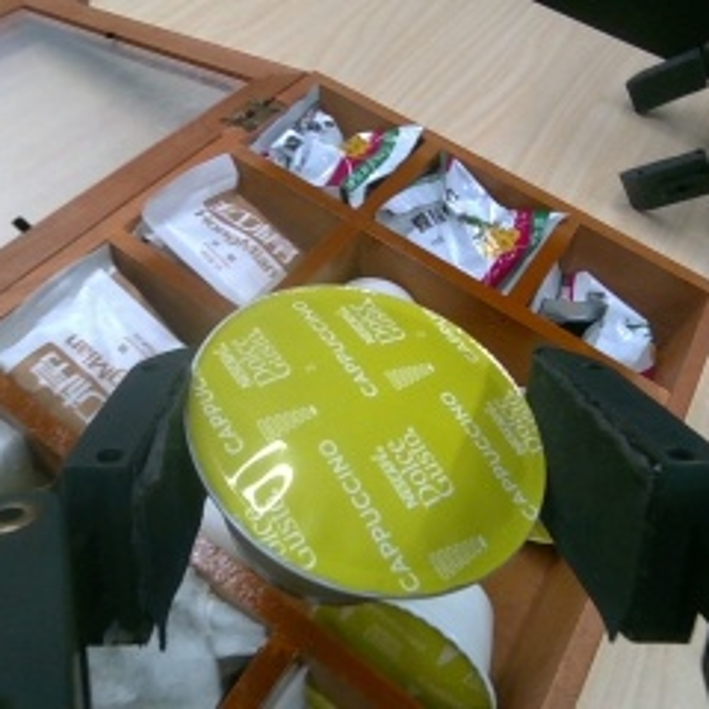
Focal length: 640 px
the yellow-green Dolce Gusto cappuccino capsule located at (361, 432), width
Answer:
0.050 meters
